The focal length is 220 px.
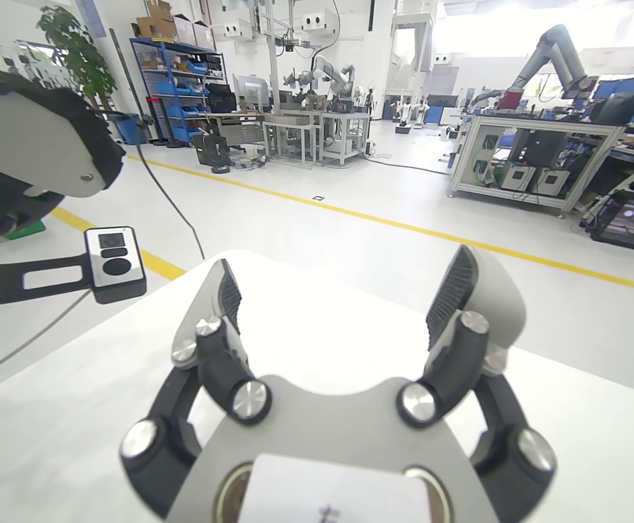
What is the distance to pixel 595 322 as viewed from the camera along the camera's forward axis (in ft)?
4.071

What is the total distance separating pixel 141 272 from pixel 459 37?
25.830 ft

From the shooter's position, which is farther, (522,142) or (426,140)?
(426,140)

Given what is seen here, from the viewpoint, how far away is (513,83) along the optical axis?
252.7cm

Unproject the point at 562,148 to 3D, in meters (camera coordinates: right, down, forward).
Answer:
(2.378, -1.012, 2.322)

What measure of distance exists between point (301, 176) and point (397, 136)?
4.150 meters

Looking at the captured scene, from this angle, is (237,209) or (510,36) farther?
(510,36)

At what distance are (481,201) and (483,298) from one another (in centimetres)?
325.1

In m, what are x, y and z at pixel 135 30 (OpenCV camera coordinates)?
(-3.398, -3.631, 3.729)

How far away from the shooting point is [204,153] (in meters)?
3.415

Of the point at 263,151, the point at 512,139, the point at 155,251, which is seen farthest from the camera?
the point at 263,151

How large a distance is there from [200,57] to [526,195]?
19.472ft

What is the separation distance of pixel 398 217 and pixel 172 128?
478.0 centimetres

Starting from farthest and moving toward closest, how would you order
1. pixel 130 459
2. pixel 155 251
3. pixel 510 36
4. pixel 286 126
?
pixel 510 36, pixel 286 126, pixel 155 251, pixel 130 459

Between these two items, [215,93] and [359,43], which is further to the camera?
[359,43]

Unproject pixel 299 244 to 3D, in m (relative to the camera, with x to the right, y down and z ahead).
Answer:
(-0.293, -0.002, 1.807)

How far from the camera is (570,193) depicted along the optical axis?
231.0 cm

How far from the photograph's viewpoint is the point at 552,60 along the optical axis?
2.322 m

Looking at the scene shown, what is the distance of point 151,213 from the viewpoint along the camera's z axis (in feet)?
6.797

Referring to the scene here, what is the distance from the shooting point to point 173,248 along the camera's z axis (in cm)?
165.3

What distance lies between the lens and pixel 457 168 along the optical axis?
275.5 centimetres

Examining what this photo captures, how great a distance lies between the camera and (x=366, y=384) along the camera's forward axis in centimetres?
30.3

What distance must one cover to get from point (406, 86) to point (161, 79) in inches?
216.73
